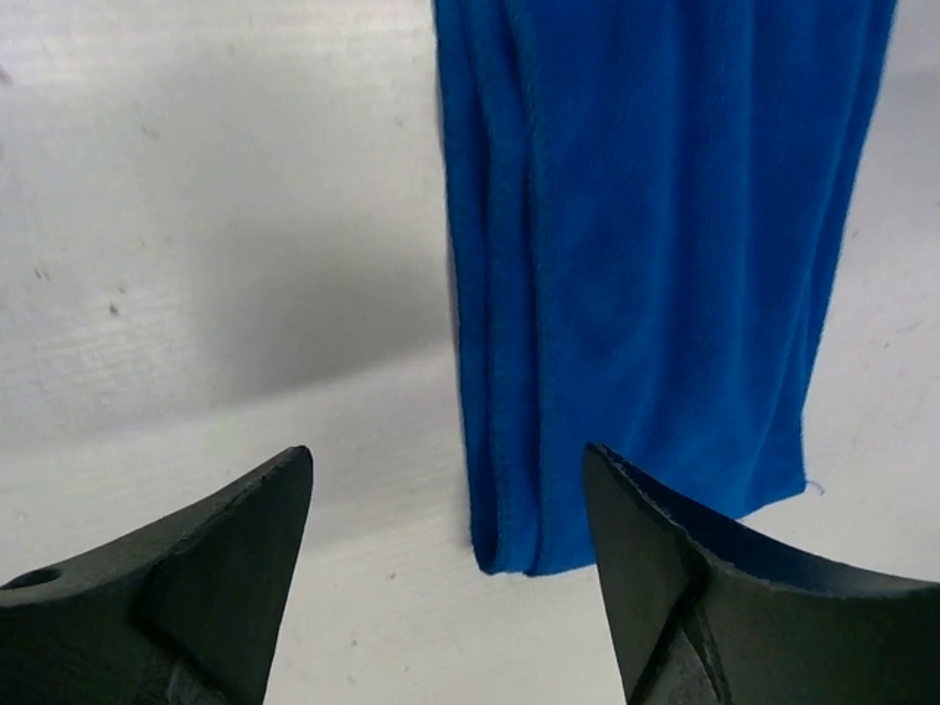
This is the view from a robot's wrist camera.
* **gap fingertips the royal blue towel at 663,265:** 0.10 meters
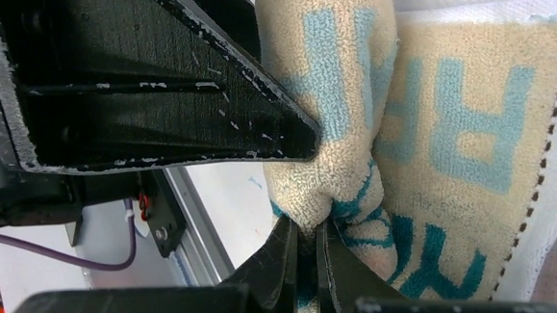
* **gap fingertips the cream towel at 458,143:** 0.06 meters
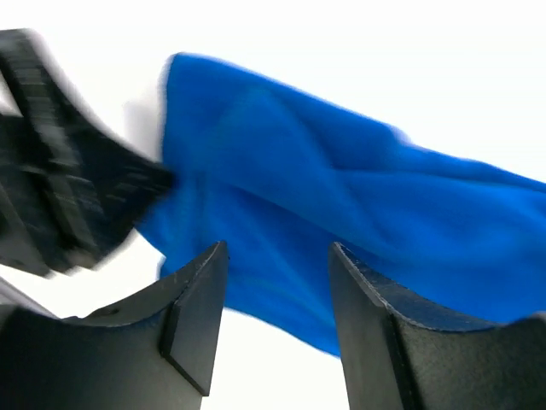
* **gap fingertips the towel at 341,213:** 0.06 meters
